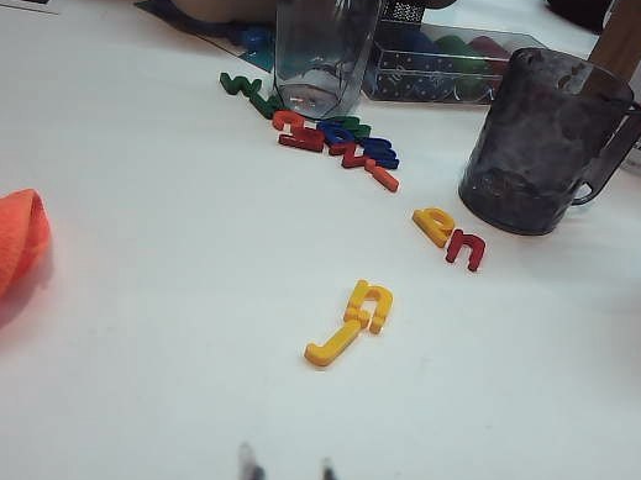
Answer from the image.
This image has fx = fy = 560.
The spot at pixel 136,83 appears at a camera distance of 425 mm.
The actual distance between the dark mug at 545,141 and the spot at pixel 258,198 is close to 174 mm.
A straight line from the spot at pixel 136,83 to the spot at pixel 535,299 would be 317 mm long.
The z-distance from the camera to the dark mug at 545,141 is 329 mm.
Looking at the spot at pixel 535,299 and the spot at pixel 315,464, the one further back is the spot at pixel 535,299.
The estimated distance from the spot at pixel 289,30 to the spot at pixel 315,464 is 293 mm.
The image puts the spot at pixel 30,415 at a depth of 211 mm.
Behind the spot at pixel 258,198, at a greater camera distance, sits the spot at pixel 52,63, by 79 mm.
